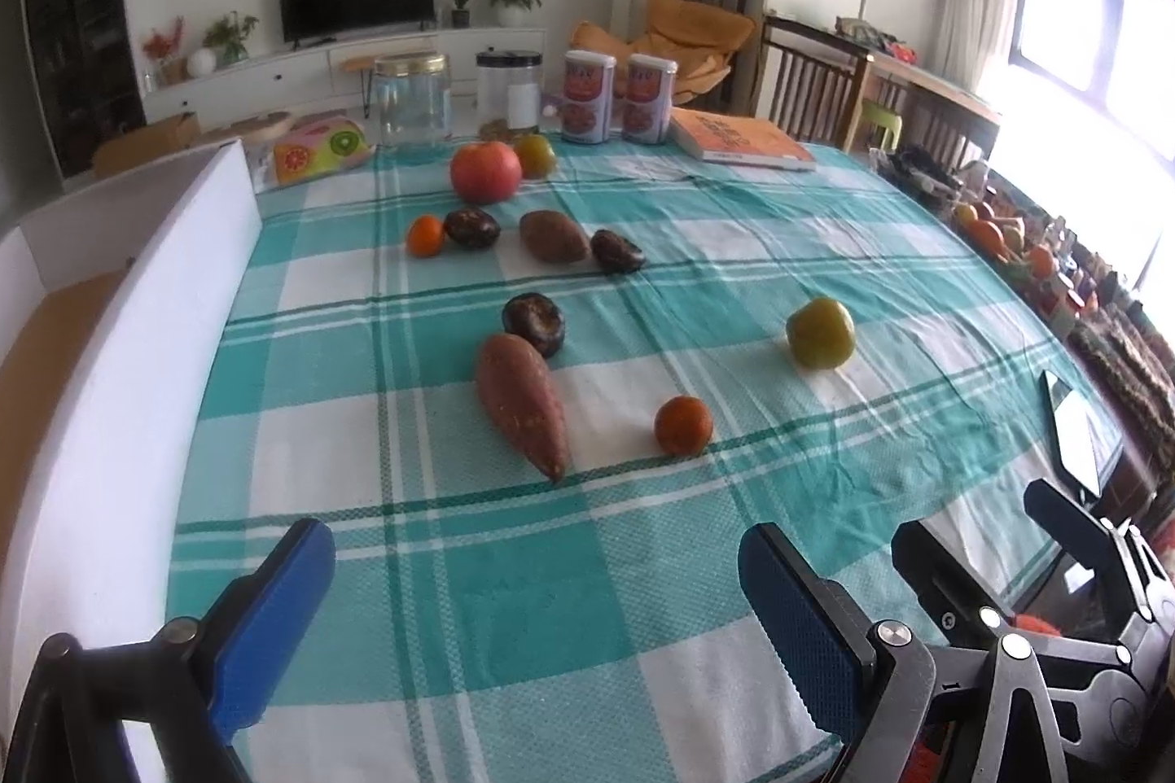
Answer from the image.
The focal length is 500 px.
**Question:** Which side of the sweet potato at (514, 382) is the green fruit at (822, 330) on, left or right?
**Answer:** right

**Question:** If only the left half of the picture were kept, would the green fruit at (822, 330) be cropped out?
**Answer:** yes

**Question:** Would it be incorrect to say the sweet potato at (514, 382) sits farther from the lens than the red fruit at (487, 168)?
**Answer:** yes

